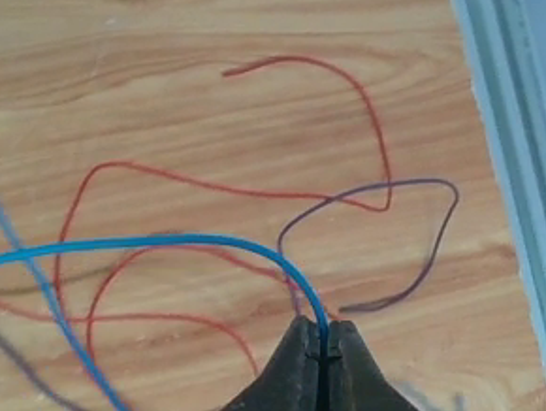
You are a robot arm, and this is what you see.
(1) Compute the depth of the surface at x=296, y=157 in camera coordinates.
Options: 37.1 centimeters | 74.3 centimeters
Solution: 37.1 centimeters
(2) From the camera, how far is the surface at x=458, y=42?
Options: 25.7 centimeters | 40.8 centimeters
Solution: 40.8 centimeters
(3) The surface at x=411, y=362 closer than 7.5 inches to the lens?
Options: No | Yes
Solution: No
